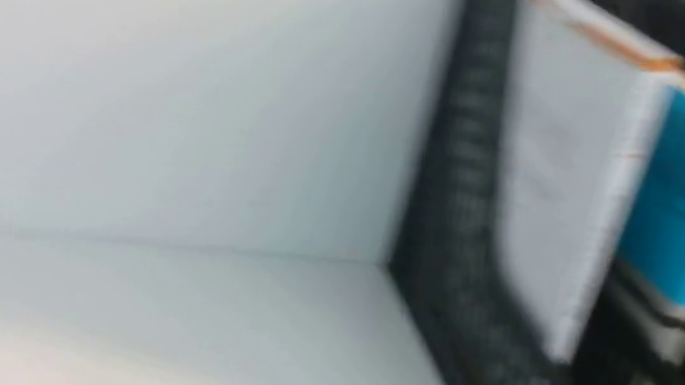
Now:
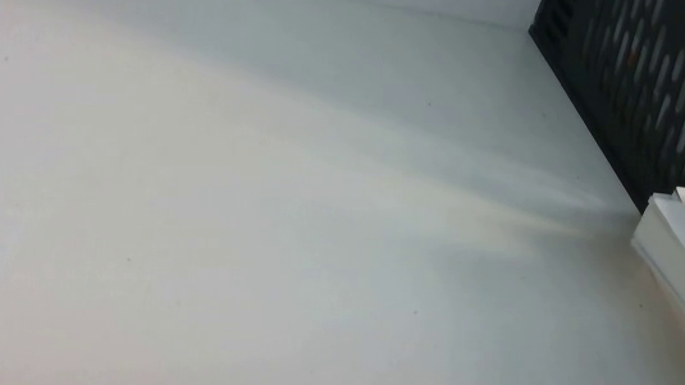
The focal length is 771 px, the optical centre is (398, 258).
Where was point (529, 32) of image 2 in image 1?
[386, 266]
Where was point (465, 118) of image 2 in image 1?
[320, 374]
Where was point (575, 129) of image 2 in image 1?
[424, 373]
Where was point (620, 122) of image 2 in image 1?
[460, 373]
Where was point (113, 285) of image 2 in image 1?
out of view
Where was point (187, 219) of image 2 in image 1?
out of view
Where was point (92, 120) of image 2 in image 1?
out of view
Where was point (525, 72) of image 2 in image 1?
[380, 311]
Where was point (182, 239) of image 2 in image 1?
out of view
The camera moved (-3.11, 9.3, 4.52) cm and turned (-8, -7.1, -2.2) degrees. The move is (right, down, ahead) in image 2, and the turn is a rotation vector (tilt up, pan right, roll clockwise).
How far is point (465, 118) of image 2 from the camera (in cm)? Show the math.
Same point in image 1: (320, 374)
Lens distortion: small
Corrected for the turn = (320, 374) rotated by (8, 7.1, 2.2) degrees = (414, 264)
Shift in y = 264 - 118 = 146 px
Pixels from centre = 264 - 258 = 6 px
Depth = (focal length · move down - pixels from centre · move ahead) / shift = (771 · 9.3 - 6 · 4.52) / 146 = (7170.3 - 27.12) / 146 = 7143.18 / 146 = 48.9 cm
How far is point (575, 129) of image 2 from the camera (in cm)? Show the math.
Same point in image 1: (424, 373)
Lens distortion: small
Corrected for the turn = (424, 373) rotated by (8, 7.1, 2.2) degrees = (517, 268)
Shift in y = 268 - 129 = 139 px
Pixels from centre = 268 - 258 = 10 px
Depth = (focal length · move down - pixels from centre · move ahead) / shift = (771 · 9.3 - 10 · 4.52) / 139 = (7170.3 - 45.2) / 139 = 7125.1 / 139 = 51.3 cm
